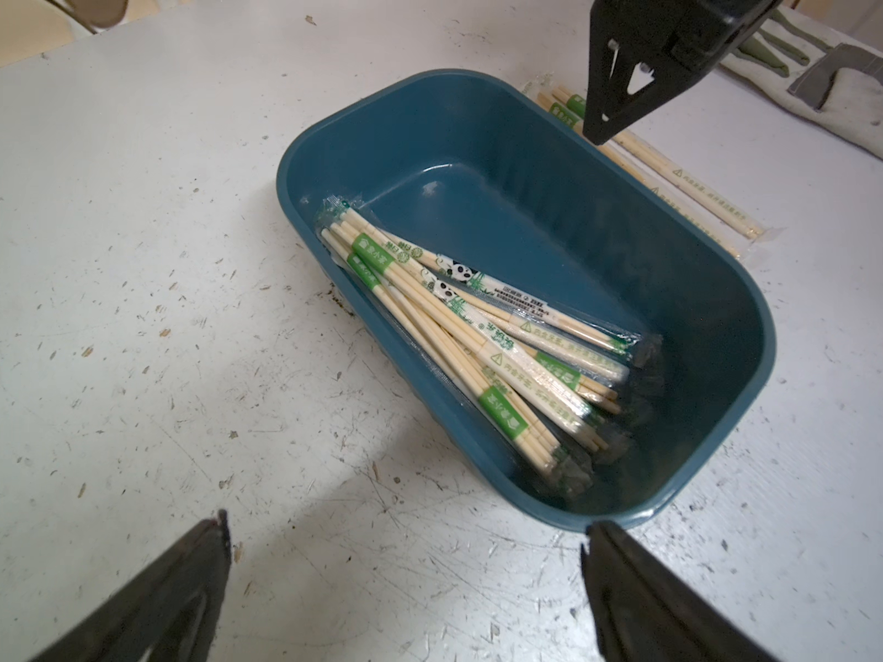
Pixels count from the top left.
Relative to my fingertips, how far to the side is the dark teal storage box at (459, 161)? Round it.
right by 4 cm
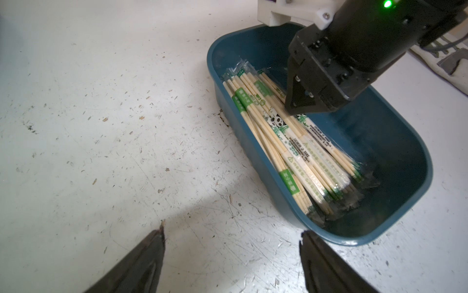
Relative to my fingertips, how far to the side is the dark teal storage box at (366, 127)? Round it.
right by 17 cm
